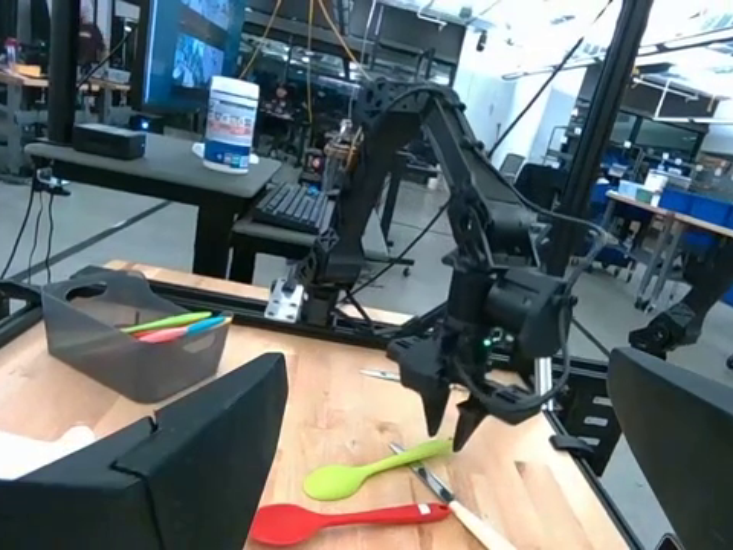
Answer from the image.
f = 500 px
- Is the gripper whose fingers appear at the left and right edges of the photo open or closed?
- The gripper is open, with its two fingers spread well apart.
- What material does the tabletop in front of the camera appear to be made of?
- The tabletop appears to be made of light-coloured wood.
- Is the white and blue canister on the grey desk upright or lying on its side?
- It is upright.
- What's the distance to the spot at pixel (544, 144) from the camera position? I need it in centimetres.
- 529.6 centimeters.
